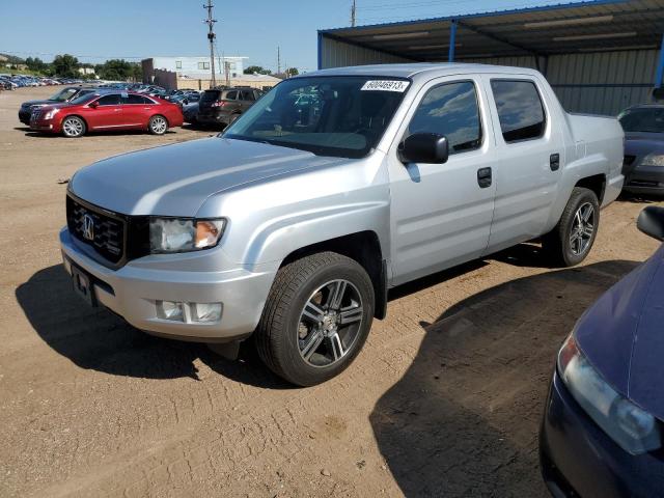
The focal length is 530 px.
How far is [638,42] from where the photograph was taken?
20312 mm

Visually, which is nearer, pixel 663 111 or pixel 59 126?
pixel 663 111

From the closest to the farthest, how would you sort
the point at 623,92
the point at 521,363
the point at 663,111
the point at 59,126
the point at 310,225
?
1. the point at 310,225
2. the point at 521,363
3. the point at 663,111
4. the point at 59,126
5. the point at 623,92

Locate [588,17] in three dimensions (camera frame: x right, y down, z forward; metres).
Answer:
(7.86, -7.10, 16.33)

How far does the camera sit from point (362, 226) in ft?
10.2

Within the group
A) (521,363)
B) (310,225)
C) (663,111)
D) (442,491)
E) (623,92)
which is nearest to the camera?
(442,491)

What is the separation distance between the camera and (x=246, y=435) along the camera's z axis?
275 centimetres

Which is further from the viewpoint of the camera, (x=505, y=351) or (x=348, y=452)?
(x=505, y=351)

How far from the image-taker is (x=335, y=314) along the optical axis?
315cm

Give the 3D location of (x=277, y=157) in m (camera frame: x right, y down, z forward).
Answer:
(-0.33, -0.56, 3.27)

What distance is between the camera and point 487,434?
2770mm

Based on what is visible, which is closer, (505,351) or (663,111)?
(505,351)

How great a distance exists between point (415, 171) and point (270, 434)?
1789mm

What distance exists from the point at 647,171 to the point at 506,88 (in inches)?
213

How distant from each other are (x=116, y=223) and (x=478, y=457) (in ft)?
7.12

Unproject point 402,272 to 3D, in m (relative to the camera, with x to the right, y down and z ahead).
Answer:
(0.47, 0.16, 3.57)

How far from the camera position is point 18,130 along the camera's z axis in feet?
63.7

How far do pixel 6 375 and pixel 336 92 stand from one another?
2821mm

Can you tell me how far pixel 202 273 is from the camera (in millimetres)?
2564

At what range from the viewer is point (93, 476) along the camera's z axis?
246 cm

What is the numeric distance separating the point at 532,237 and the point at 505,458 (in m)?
2.59

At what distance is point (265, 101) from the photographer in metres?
4.40

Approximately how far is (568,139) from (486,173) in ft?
4.50
